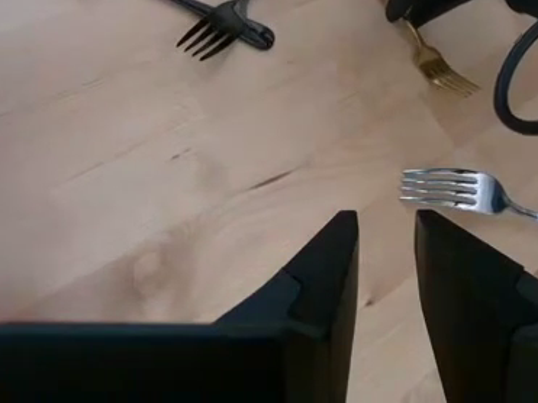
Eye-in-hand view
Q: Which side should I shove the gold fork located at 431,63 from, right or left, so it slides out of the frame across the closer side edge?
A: Left
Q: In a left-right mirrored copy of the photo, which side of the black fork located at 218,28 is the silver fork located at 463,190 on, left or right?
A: Left
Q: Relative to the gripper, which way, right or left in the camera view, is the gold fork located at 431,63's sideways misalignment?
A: Right
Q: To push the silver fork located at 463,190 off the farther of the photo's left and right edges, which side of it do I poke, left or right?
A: Right
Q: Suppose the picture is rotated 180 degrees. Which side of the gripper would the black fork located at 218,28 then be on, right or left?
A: Right
